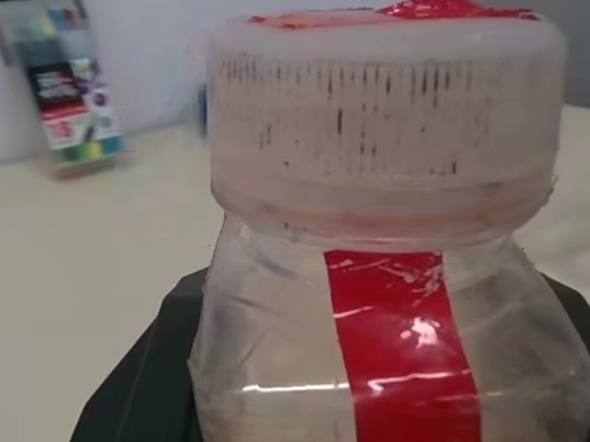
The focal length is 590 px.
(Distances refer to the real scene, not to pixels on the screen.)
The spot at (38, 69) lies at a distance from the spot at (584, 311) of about 521 millimeters.
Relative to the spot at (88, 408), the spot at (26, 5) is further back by 451 millimeters.
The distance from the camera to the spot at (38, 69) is 504 millimeters.
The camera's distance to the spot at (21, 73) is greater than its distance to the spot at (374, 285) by 439 millimeters.
